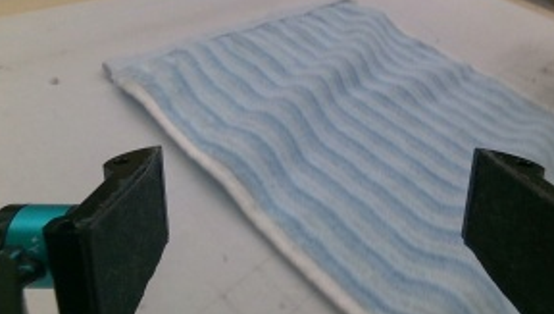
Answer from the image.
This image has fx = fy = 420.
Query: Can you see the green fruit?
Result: No.
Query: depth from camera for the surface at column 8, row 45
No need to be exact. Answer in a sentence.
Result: In this image, the depth of the surface at column 8, row 45 is roughly 271 millimetres.
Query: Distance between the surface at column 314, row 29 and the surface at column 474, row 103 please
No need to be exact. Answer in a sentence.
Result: The surface at column 314, row 29 and the surface at column 474, row 103 sit about 144 millimetres from each other.
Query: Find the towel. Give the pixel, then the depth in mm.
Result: column 366, row 143, 260 millimetres
